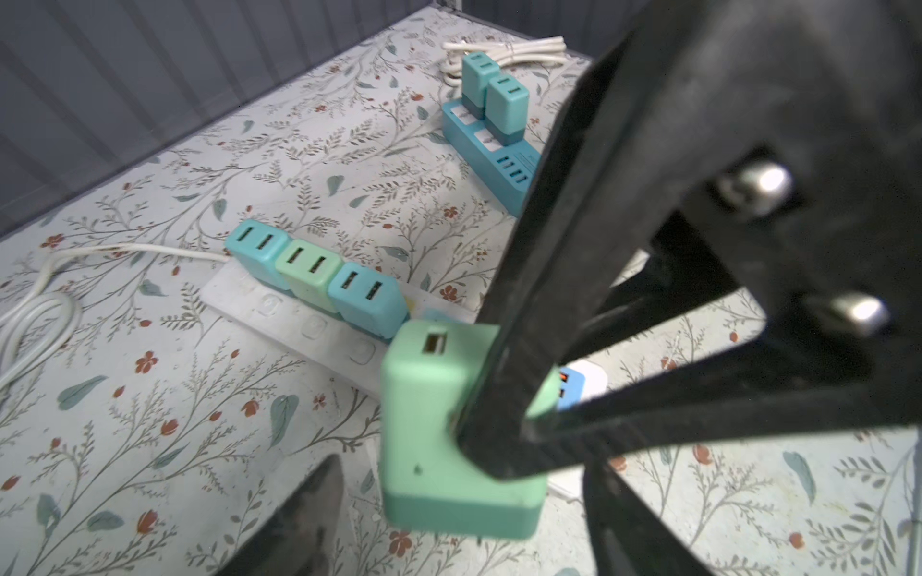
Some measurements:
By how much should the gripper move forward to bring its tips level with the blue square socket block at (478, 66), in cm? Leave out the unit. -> 31.5
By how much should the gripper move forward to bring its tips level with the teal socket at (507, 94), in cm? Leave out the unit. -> 27.5
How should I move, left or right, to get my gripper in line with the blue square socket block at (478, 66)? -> right
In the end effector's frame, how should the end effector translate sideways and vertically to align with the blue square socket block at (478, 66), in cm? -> right 2.1 / up 12.7
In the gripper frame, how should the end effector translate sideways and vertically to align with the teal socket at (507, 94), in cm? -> right 4.6 / up 10.3
